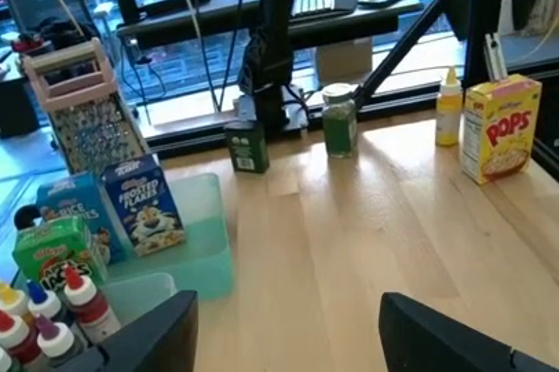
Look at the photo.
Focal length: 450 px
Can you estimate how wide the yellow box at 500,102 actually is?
Probably around 8.5 centimeters.
